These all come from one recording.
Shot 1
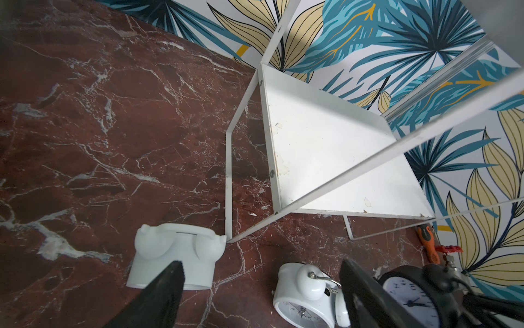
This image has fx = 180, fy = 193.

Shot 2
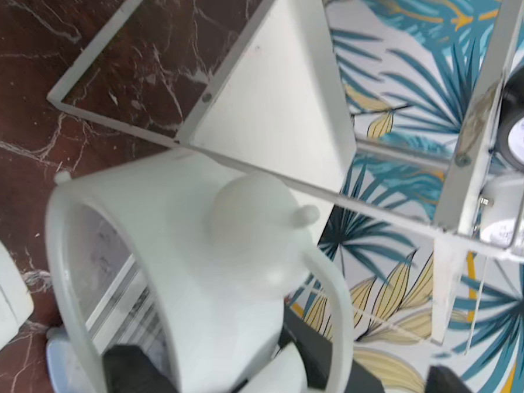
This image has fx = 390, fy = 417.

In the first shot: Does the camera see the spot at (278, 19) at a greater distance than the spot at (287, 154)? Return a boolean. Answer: true
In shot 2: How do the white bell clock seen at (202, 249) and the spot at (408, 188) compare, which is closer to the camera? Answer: The white bell clock seen at (202, 249), by the look of it.
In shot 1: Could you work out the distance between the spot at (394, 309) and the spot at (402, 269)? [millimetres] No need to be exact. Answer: Straight line: 302 mm.
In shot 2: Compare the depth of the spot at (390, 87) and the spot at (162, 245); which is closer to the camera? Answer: Looks like the spot at (162, 245).
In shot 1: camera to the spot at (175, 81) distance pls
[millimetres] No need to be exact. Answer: The depth is 389 mm.
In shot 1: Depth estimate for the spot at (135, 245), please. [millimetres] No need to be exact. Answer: Its depth is about 170 mm.
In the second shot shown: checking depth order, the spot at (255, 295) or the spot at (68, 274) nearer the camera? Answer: That's the spot at (255, 295).
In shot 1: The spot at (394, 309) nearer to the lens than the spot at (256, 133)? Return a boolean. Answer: true
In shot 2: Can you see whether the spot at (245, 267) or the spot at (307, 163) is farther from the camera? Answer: The spot at (307, 163) is deeper.
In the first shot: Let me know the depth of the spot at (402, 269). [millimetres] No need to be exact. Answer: The depth is 285 mm.
